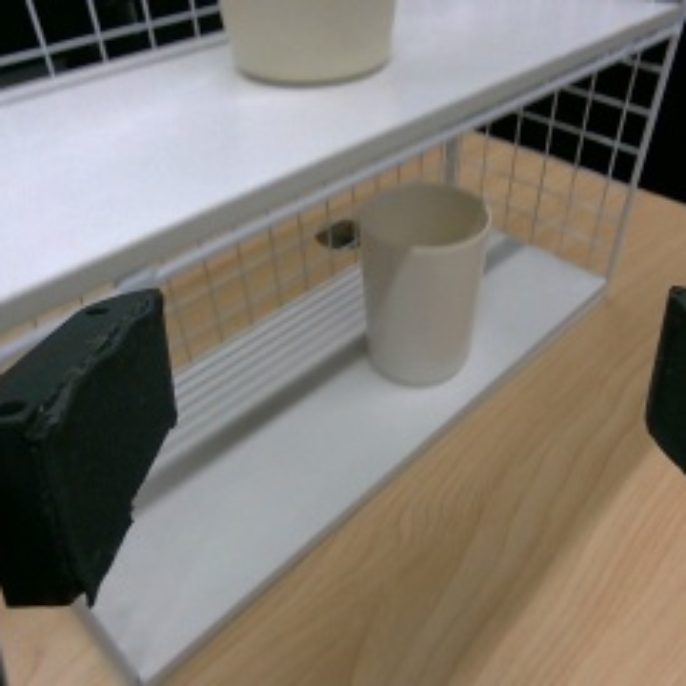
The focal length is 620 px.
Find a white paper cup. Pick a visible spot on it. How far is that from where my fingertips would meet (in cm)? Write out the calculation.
Where the fingertips would meet: at (424, 354), depth ≈ 11.2 cm
White paper cup: at (424, 221), depth ≈ 37.3 cm
Forward = object depth - fingertip depth = 37.3 - 11.2 = 26.1 cm
Right of the fingertips ≈ 2.3 cm
Down from the fingertips ≈ -7.5 cm
Straight-line distance = sqrt(forward^2 + right^2 + down^2) = sqrt(26.1^2 + 2.3^2 + (-7.5)^2) = 27.3 cm
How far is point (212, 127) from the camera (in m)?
0.224
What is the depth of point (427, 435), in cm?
35.9
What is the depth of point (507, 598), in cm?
30.1
